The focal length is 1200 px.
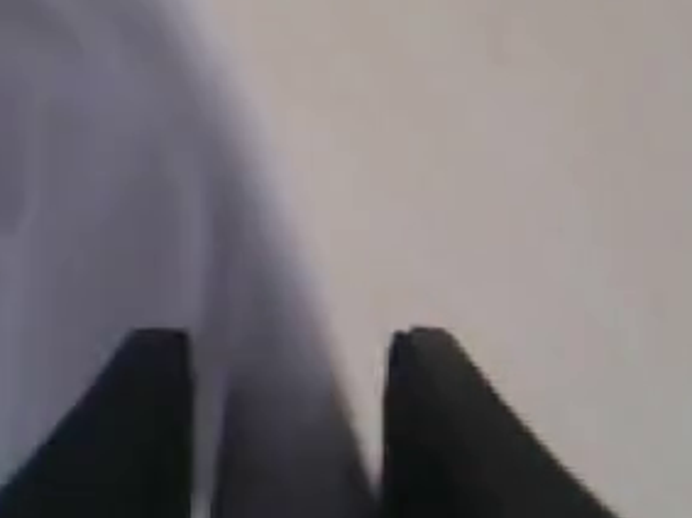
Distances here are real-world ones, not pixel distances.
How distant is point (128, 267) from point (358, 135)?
1.92 inches

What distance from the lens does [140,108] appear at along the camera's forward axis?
0.18 metres

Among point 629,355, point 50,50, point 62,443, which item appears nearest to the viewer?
point 62,443

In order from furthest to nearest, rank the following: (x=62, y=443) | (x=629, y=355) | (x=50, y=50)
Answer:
(x=629, y=355), (x=50, y=50), (x=62, y=443)

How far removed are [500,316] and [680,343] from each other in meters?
0.04

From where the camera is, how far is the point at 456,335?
0.22 meters

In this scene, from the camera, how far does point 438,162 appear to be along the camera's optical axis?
0.22 metres

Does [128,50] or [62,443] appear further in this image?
[128,50]

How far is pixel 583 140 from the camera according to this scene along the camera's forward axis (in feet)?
0.76

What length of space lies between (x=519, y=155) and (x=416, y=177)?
0.90 inches

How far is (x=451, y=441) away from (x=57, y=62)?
104mm

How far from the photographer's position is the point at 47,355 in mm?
179

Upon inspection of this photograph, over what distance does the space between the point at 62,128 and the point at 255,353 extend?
0.05 meters

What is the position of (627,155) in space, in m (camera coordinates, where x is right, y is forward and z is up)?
(0.055, 0.238, 0.020)

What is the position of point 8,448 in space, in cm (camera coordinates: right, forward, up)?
(-4.9, 17.8, -2.7)

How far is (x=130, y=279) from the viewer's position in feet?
0.60

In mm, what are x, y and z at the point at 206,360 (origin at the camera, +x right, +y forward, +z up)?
(-22, 190, -16)

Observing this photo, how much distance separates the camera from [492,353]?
0.23 m

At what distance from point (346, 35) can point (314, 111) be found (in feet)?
0.05

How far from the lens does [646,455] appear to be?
243 mm

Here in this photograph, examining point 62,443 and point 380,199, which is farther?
point 380,199

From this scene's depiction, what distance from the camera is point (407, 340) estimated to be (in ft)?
0.38

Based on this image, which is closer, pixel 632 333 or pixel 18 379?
pixel 18 379
